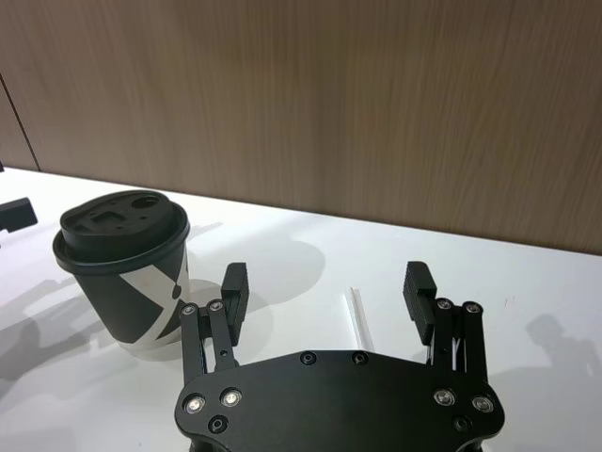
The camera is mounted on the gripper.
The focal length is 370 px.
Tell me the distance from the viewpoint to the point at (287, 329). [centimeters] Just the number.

30.0

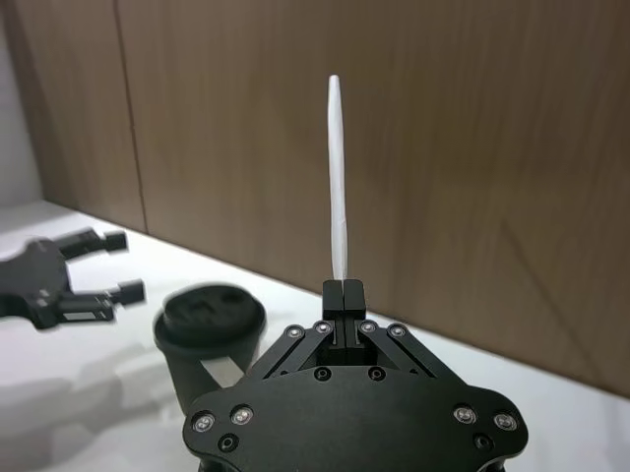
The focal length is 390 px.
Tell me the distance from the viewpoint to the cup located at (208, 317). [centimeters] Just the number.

29.1

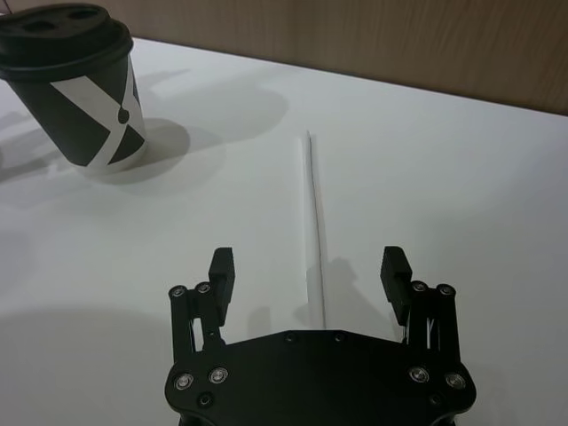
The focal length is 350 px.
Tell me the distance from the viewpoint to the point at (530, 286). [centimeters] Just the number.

21.1

